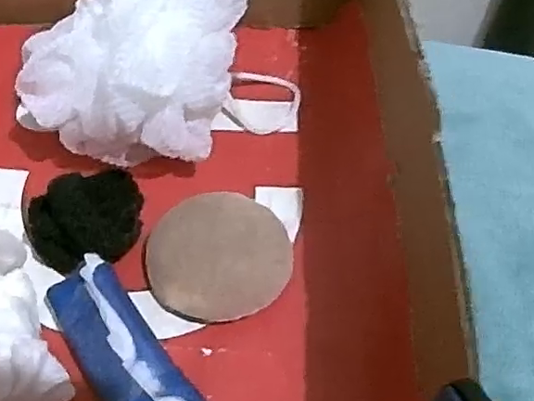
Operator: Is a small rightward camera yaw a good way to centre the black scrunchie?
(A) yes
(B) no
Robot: B
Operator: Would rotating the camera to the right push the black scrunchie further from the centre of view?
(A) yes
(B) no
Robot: A
